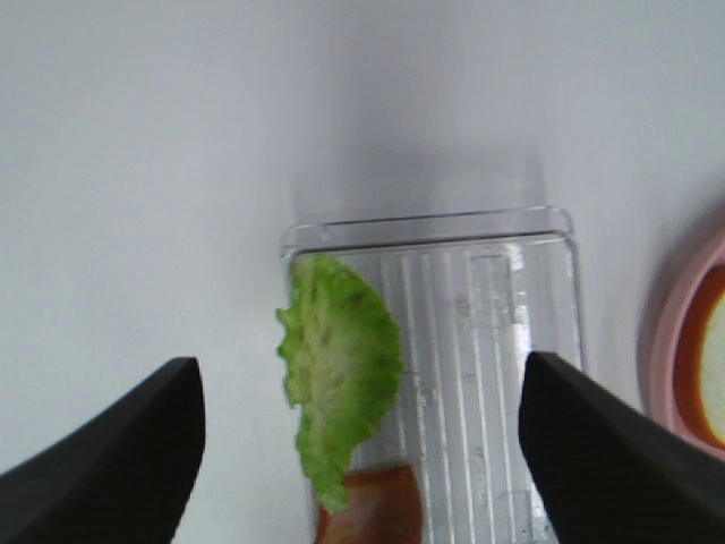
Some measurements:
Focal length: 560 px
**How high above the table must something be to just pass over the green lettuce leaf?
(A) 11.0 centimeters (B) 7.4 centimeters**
B

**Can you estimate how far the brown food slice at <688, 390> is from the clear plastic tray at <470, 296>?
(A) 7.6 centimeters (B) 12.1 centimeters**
B

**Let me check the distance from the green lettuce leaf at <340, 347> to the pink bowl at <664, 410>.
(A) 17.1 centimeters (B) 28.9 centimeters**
A

